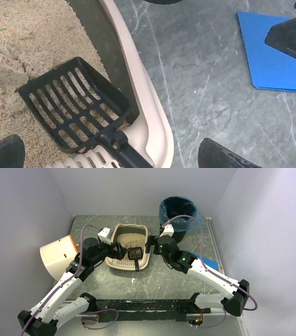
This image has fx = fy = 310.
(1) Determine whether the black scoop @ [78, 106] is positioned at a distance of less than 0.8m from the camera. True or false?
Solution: true
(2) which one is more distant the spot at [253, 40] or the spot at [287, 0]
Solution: spot at [287, 0]
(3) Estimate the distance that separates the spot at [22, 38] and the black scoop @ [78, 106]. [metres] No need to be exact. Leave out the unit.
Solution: 0.13
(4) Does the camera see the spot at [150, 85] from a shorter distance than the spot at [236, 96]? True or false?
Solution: true
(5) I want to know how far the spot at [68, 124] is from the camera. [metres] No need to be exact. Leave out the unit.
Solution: 0.36
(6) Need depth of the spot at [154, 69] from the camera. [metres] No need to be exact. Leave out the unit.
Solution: 0.49
